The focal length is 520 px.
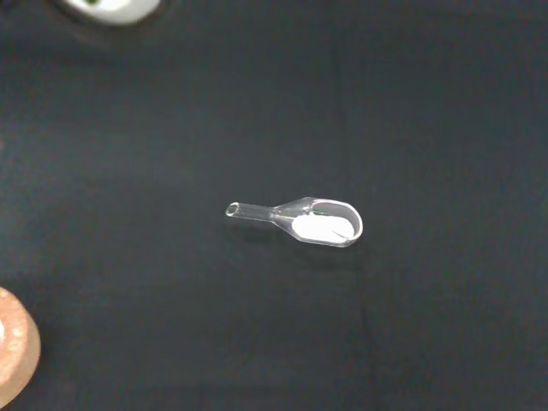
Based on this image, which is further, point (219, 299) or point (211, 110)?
point (211, 110)

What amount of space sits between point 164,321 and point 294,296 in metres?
0.10

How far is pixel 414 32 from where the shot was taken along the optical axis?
0.56 m

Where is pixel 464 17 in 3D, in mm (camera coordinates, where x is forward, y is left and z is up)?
(586, -209, 210)

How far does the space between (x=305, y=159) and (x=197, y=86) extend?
0.405ft

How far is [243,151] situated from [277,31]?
160 mm

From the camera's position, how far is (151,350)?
1.156 ft

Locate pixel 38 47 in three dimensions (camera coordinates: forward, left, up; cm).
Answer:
(48.2, 21.6, 14.5)

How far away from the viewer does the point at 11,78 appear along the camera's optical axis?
0.46 meters

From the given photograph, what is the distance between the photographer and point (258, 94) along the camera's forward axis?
1.594 ft

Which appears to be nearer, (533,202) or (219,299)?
(219,299)

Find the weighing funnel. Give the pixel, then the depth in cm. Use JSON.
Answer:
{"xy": [317, 221], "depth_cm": 40.6}

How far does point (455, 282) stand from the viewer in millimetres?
410

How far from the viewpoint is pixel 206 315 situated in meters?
0.37

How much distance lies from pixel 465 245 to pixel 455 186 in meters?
0.06

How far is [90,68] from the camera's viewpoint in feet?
1.56

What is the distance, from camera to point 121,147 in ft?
1.43
